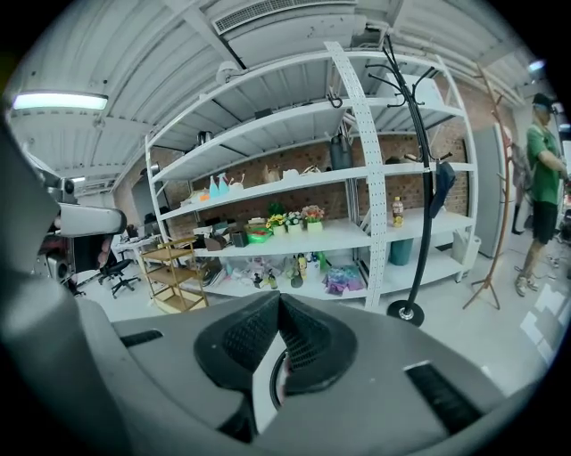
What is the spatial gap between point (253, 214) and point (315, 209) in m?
0.828

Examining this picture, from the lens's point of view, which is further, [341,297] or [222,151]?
[222,151]

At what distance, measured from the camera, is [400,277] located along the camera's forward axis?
86.4 cm

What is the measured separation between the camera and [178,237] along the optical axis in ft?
6.840

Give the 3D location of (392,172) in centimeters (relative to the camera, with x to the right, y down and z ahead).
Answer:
(63.7, -32.1, 62.4)

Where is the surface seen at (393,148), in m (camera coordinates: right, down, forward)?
(1.174, -0.836, 1.057)

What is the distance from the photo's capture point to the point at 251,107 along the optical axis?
3.367ft

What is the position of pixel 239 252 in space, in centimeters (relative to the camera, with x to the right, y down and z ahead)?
(-33.2, 19.5, 101.5)

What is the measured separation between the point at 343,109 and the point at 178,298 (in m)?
2.364

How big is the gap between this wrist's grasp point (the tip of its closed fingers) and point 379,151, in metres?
0.901

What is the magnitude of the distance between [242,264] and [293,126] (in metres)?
1.551

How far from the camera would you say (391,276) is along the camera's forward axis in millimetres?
906

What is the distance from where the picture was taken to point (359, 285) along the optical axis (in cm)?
90.5

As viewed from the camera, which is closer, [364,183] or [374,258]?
[374,258]

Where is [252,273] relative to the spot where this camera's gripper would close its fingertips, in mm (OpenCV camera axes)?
(-282, 392, 1134)

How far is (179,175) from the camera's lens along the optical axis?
127.2cm

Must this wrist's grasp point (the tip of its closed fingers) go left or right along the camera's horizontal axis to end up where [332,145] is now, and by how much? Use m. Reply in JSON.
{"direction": "right", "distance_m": 0.313}

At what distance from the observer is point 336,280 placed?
97.2cm

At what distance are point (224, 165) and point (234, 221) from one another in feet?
2.218

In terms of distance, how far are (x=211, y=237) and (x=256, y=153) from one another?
974 millimetres

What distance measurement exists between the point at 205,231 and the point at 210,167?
74.1 cm

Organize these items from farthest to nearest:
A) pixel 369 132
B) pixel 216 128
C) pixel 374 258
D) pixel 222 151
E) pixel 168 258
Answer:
pixel 216 128 > pixel 222 151 > pixel 168 258 > pixel 374 258 > pixel 369 132

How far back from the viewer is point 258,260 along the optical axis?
154.2cm

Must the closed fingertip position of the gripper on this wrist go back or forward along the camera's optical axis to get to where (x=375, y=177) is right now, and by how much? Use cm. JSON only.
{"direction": "forward", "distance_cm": 55.2}

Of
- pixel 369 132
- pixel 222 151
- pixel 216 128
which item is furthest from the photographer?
pixel 216 128

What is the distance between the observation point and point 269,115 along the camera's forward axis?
71.5 centimetres

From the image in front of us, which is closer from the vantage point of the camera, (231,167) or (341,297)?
(341,297)
